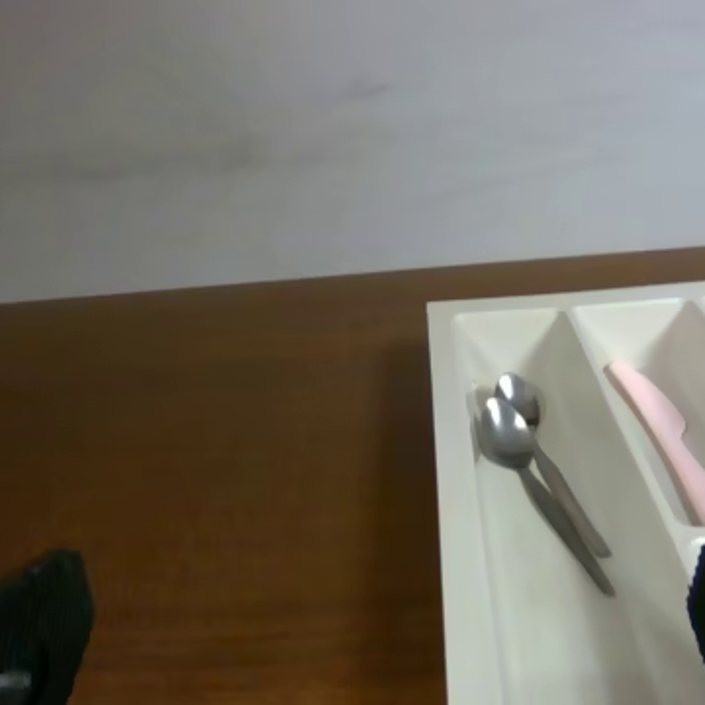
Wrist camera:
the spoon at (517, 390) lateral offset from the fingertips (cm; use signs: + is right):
7.4
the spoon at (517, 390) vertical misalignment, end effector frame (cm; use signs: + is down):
11.8
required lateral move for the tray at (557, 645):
right
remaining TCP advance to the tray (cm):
11.4
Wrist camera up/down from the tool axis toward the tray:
down
